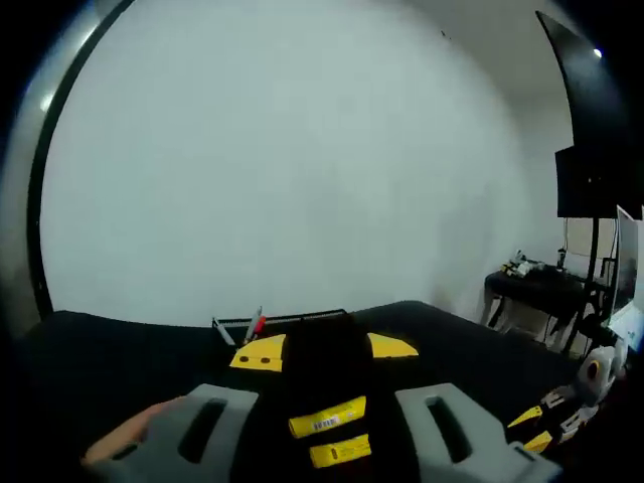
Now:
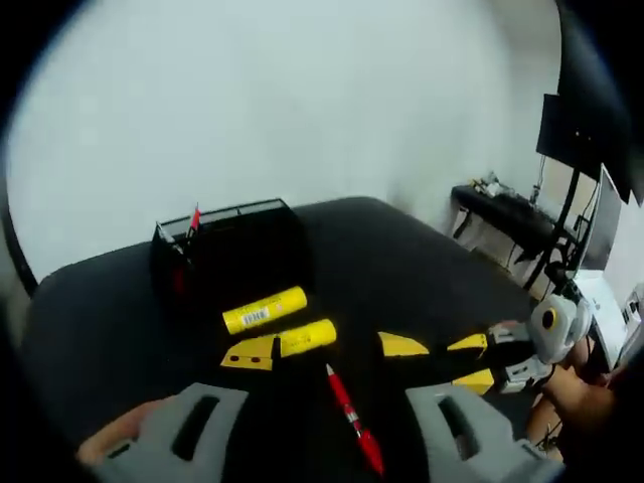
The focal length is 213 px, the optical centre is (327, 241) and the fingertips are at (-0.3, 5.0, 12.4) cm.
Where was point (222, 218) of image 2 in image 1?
[286, 322]
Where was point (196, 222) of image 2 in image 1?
[261, 324]
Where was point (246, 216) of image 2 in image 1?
[308, 320]
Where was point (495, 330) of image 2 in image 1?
[547, 399]
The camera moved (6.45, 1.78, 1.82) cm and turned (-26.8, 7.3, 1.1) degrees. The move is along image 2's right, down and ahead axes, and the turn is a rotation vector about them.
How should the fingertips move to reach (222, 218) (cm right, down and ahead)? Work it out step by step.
Same point in image 1: (286, 322)
Lens distortion: too large to triangulate
Depth by eye ≈ 29.0 cm
Right of the camera ≈ -15.5 cm
Down from the camera ≈ -3.3 cm
From the fingertips = (right, down, depth) - fingertips = (-15.5, -3.3, 29.0) - (-0.3, 5.0, 12.4) = (-15.2, -8.3, 16.6) cm
Between the fingers? no
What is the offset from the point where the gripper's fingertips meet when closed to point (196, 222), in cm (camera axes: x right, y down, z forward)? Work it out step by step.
Same point in image 1: (261, 324)
Lens distortion: too large to triangulate
Depth by eye ≈ 26.7 cm
Right of the camera ≈ -18.9 cm
Down from the camera ≈ -2.6 cm
From the fingertips = (right, down, depth) - fingertips = (-18.9, -2.6, 26.7) - (-0.3, 5.0, 12.4) = (-18.6, -7.6, 14.3) cm
Between the fingers? no
